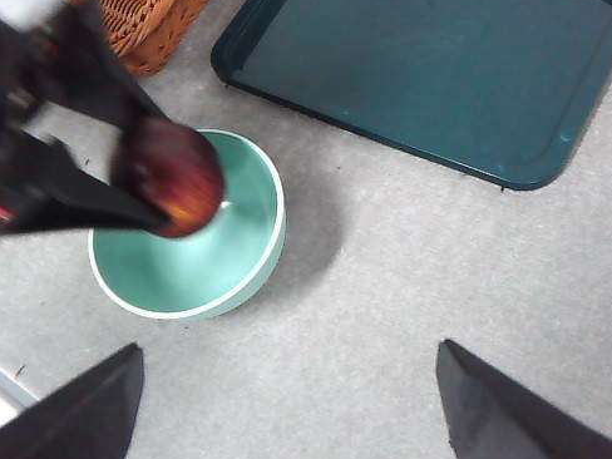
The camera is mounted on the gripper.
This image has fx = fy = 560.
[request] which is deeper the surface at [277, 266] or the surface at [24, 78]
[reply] The surface at [277, 266]
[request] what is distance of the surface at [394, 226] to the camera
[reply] 35.3 centimetres
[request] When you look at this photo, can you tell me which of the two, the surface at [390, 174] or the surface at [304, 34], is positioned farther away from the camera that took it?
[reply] The surface at [304, 34]
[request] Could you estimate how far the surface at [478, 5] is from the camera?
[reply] 40.1 centimetres
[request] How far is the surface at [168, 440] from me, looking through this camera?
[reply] 33.1 centimetres
